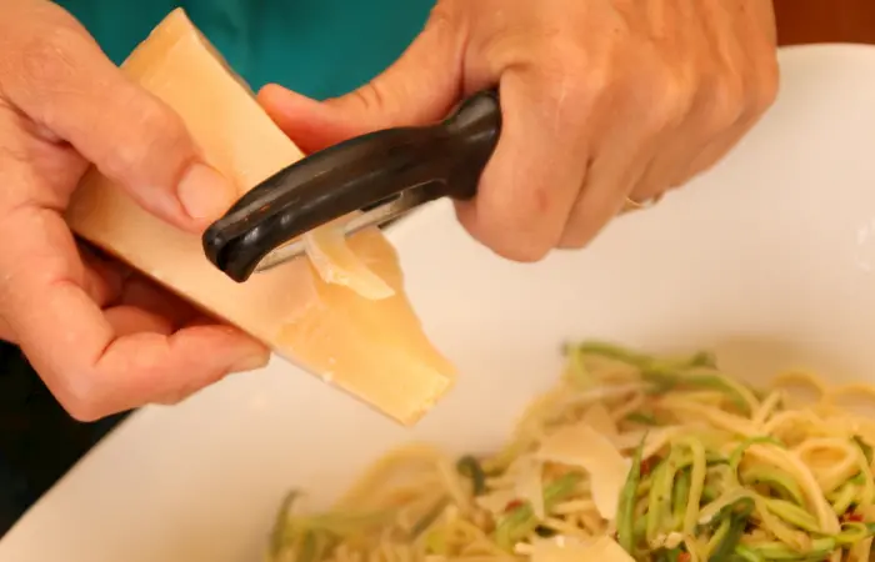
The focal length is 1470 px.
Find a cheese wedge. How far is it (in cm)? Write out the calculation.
Pixel: (285, 290)
Edge pixels: (124, 65), (416, 417)
Apparent span = √((416 - 124)² + (417 - 65)²) = 457 px
Physical span ≈ 14.5 cm
Depth = focal length × physical span / apparent span = 1470 × 14.5 / 457 = 46.6 cm
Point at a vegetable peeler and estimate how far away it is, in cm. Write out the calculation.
Pixel: (355, 185)
Edge pixels: (205, 252), (500, 123)
Apparent span = √((500 - 205)² + (252 - 123)²) = 322 px
Physical span ≈ 9.2 cm
Depth = focal length × physical span / apparent span = 1470 × 9.2 / 322 = 42.0 cm
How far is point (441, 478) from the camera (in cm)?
61.7
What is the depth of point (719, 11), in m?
0.519
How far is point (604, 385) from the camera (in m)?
0.634
